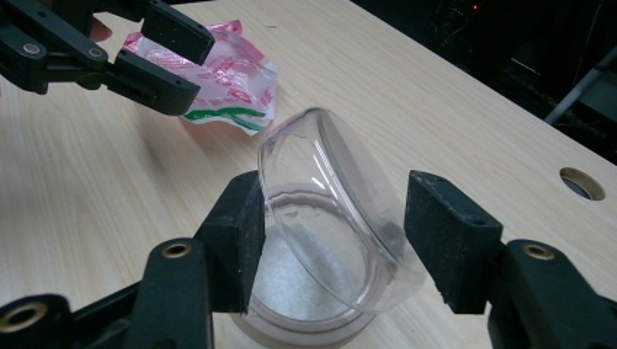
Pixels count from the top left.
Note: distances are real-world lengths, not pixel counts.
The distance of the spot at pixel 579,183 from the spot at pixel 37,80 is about 19in.
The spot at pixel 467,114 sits 16in from the camera.
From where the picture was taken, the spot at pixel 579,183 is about 14in away.
